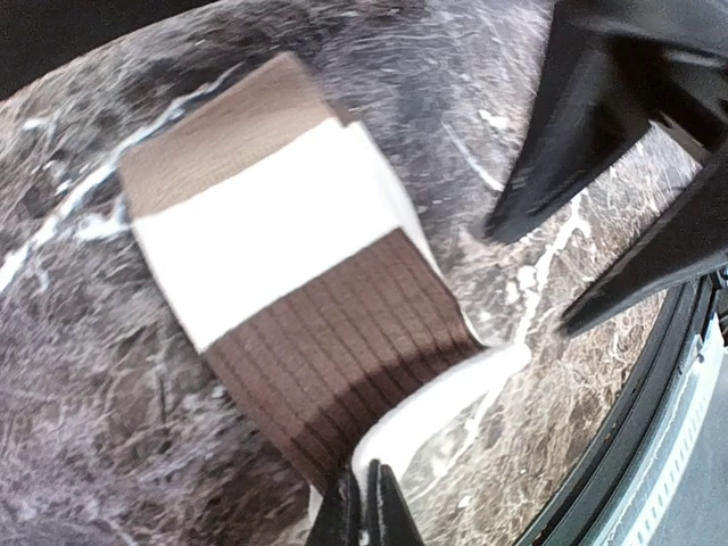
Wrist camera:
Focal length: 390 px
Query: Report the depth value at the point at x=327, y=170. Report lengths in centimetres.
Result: 13.2
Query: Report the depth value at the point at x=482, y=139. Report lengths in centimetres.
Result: 18.2
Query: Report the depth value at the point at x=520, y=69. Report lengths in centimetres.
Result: 21.4
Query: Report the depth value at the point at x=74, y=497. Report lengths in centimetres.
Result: 8.8
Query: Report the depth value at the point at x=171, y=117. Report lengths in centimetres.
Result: 12.7
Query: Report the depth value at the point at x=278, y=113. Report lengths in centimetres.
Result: 13.2
